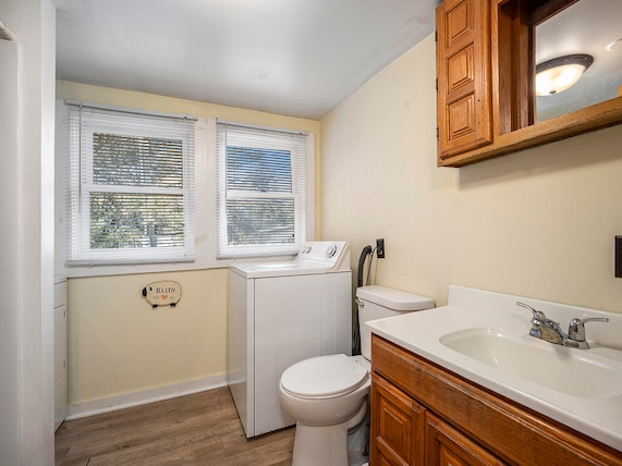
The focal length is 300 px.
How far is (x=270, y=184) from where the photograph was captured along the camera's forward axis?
8.92ft

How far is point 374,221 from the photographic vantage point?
6.82 ft

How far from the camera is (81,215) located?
2.17 meters

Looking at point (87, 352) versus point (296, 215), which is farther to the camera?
point (296, 215)

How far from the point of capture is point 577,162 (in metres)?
0.99

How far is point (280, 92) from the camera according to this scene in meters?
2.29

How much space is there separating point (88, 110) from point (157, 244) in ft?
3.42

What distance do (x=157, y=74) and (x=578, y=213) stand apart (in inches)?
97.0

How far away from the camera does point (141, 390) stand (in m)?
2.26

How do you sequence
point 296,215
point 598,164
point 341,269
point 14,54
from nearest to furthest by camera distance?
point 598,164 → point 14,54 → point 341,269 → point 296,215

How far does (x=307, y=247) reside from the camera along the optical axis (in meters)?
2.54

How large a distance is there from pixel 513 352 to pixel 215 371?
7.23ft

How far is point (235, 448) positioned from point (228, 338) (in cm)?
85

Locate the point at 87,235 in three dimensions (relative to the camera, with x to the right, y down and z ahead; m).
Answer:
(-1.58, 0.02, 2.18)

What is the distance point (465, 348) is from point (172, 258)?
210 centimetres

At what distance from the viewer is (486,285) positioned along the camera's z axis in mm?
1302

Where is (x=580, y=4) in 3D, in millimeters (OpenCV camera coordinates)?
(942, -797, 993)

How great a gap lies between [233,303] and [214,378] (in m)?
0.73

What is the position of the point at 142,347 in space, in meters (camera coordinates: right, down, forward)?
(-1.26, 0.86, 2.28)

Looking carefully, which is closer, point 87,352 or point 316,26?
point 316,26

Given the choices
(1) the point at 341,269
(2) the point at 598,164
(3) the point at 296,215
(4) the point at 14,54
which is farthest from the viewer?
(3) the point at 296,215

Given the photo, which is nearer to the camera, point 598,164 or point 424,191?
point 598,164

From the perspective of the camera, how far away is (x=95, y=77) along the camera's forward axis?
83.2 inches
